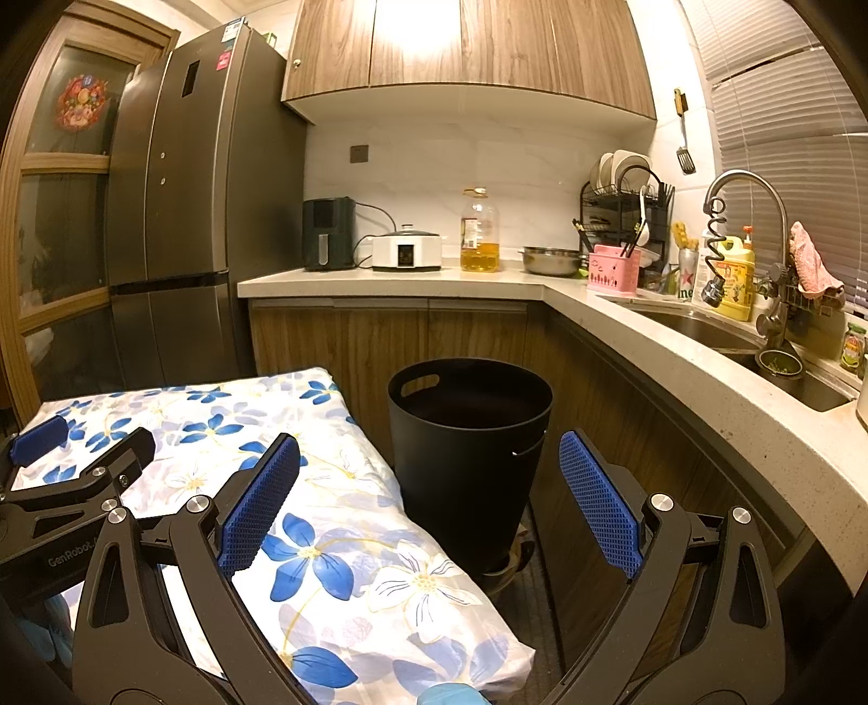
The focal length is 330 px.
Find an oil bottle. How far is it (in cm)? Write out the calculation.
Location: (480, 218)
Edges: (460, 229), (498, 229)
Apparent span = 498 - 460 = 38 px
True span ≈ 14.9 cm
Distance = focal length · true span / apparent span = 330 · 14.9 / 38 = 129.4 cm
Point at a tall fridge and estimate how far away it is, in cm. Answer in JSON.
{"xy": [206, 172], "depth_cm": 73.9}
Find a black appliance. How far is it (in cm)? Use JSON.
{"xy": [330, 218], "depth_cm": 121.9}
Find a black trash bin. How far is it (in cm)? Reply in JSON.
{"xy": [468, 434], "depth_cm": 33.3}
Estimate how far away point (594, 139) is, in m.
1.234
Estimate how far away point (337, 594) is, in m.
0.207
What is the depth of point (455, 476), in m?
0.357
